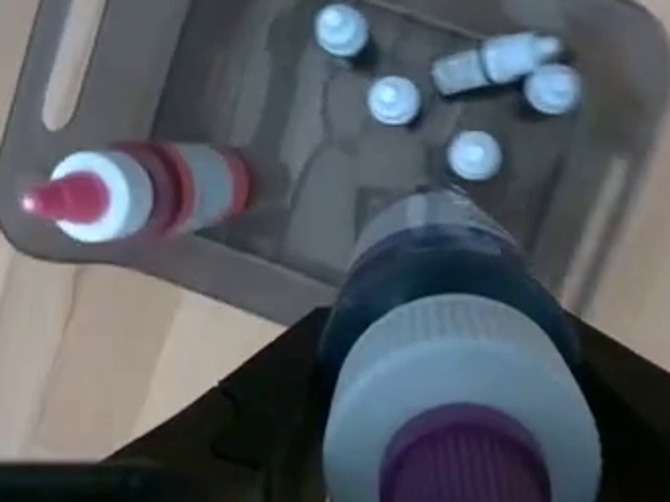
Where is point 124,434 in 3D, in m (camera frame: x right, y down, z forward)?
(-0.100, 0.087, 0.321)

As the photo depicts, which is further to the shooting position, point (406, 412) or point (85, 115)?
point (85, 115)

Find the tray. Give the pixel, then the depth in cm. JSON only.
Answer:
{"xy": [49, 119], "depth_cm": 23.2}

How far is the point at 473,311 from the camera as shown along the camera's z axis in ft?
0.251

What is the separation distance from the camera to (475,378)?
7.1 cm

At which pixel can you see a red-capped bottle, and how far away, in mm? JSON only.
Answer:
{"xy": [140, 188], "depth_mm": 199}

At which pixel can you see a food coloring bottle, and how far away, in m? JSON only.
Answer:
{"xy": [447, 386], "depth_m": 0.071}

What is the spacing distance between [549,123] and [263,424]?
0.753ft

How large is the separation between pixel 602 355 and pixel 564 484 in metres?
0.020

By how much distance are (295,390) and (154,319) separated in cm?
24.8

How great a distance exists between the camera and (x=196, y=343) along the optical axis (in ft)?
1.007

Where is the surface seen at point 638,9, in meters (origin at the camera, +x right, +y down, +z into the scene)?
(0.122, -0.097, 0.251)

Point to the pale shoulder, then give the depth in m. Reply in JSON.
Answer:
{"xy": [346, 386], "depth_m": 0.074}

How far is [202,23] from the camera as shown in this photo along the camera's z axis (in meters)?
0.286

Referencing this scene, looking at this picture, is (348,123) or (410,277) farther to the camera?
(348,123)

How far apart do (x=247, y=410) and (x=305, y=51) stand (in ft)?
0.765

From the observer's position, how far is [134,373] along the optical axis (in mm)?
315

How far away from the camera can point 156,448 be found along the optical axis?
0.063 m

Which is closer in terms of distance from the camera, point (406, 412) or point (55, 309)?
point (406, 412)

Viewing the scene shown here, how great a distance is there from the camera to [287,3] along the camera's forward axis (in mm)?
278

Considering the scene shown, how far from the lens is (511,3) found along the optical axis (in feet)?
0.853
